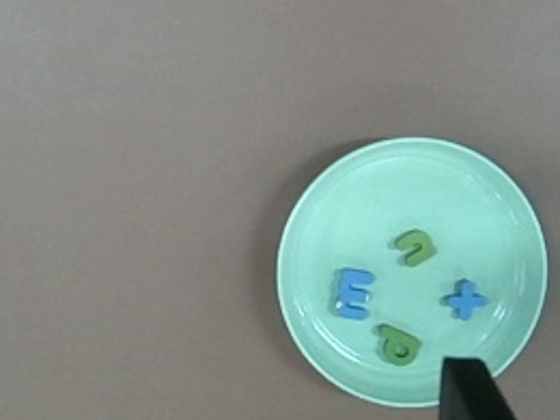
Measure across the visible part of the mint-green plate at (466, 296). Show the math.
Real size ≈ 19.8 cm
Opposite edges: (288, 328), (531, 211)
Size in the image = √((531 − 288)² + (328 − 211)²) = 270 px
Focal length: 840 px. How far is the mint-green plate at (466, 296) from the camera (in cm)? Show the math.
Distance = focal length × real size ÷ size in the image = 840 × 19.8 ÷ 270 = 61.6 cm
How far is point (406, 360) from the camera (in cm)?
62.5
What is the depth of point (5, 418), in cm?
63.4
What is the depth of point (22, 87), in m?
0.631
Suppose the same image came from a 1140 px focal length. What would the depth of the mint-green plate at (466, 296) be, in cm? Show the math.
Distance = focal length × real size ÷ size in the image = 1140 × 19.8 ÷ 270 = 83.6 cm
